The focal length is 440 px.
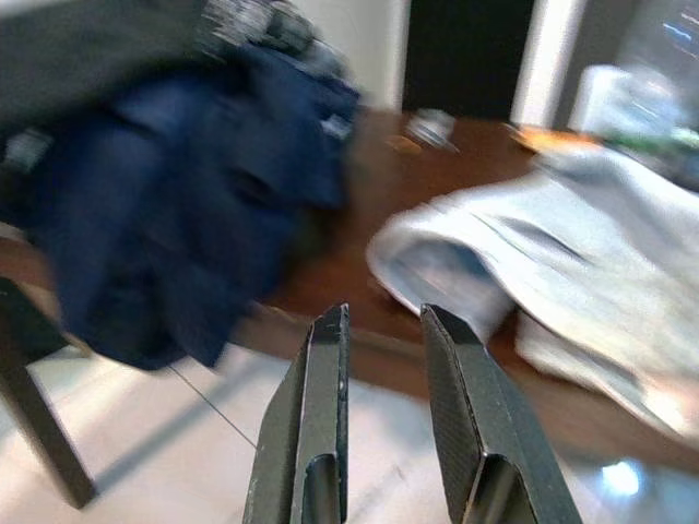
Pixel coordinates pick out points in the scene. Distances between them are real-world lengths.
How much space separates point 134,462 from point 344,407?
3.442ft

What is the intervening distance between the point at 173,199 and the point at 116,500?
2.711 ft

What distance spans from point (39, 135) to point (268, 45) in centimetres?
18.2

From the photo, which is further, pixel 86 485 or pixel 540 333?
pixel 86 485

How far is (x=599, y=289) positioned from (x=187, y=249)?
28.1 centimetres

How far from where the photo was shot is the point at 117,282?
32.3 centimetres

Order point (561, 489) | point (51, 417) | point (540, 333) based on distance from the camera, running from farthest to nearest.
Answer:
1. point (51, 417)
2. point (540, 333)
3. point (561, 489)

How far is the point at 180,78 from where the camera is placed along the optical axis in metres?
0.314

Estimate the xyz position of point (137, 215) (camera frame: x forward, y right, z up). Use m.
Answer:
(0.300, -0.143, 0.029)

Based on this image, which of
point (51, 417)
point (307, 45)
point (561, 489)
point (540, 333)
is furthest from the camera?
point (51, 417)

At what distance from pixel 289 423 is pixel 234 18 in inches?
13.82

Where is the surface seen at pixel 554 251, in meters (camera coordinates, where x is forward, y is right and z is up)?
(0.301, 0.140, 0.004)

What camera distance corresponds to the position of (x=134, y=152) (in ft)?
0.955

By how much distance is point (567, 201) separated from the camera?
34.7cm

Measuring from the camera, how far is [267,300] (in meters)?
0.335

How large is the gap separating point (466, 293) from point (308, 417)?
23.9 centimetres

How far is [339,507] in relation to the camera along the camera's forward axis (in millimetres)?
68

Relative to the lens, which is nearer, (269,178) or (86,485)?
(269,178)

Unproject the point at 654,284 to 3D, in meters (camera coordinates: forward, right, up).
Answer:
(0.299, 0.207, -0.018)

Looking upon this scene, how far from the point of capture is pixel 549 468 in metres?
0.065

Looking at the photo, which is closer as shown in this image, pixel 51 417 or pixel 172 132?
pixel 172 132

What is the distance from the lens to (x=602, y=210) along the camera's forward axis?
0.347m

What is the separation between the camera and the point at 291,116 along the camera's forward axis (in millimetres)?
321
